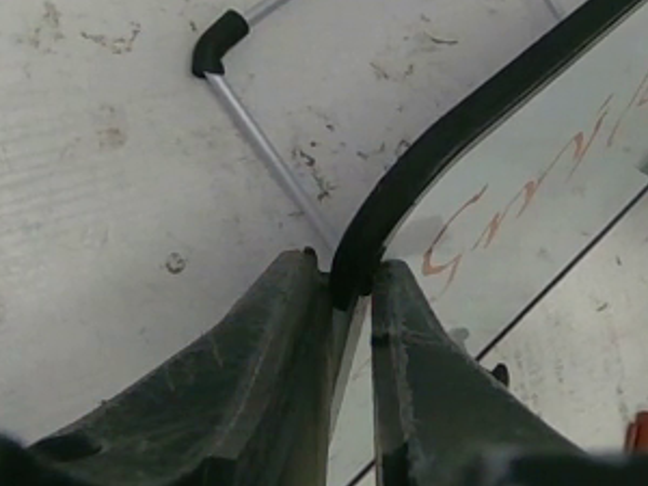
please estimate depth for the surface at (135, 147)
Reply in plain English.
The range from the camera to the surface at (135, 147) is 31.0 centimeters.
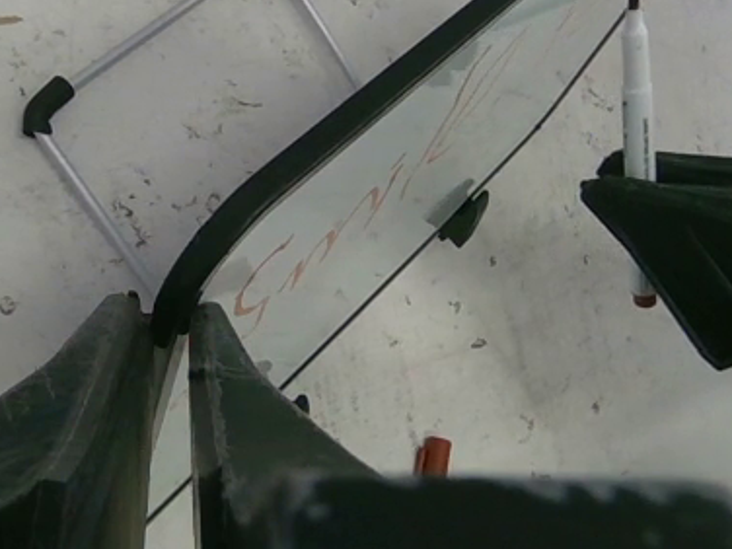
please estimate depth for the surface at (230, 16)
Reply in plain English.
The range from the camera to the surface at (230, 16) is 36.6 centimeters.
